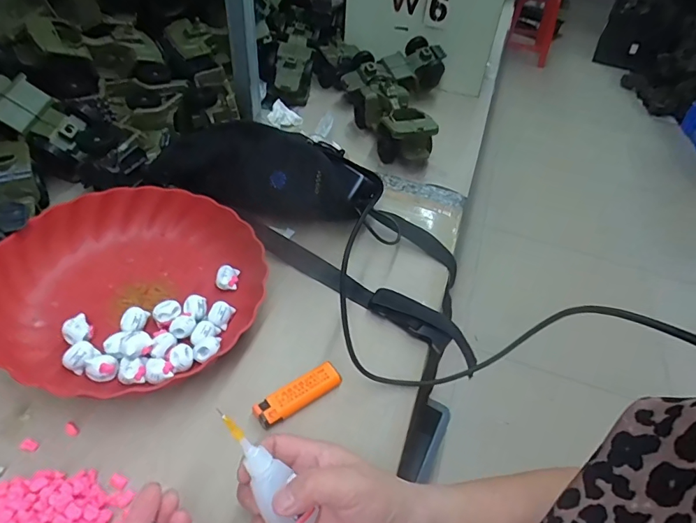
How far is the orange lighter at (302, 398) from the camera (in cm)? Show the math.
Edges: (258, 420), (336, 370)
Real span ≈ 8.2 cm
Span in the image = sqrt((336 - 258)^2 + (420 - 370)^2) = 93 px
Focal length ≈ 450 px
Distance from the camera = focal length * real span / span in the image = 450 * 8.2 / 93 = 39.7 cm
